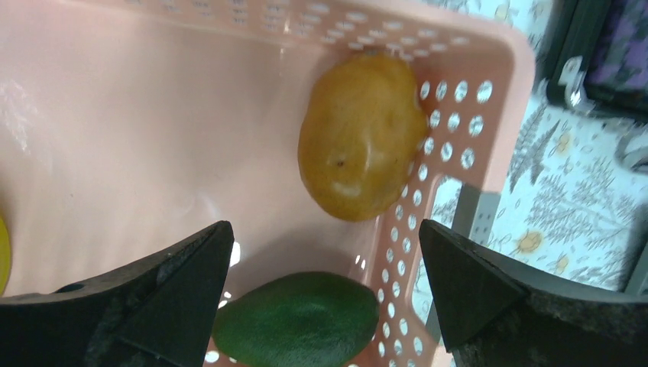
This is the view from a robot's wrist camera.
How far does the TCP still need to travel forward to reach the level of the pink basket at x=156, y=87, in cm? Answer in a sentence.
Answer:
In the pointing direction, the distance still to close between the jaws and the pink basket at x=156, y=87 is 7.1 centimetres.
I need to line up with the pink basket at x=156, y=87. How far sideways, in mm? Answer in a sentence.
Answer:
Measured sideways from the fingers, the position of the pink basket at x=156, y=87 is 91 millimetres left.
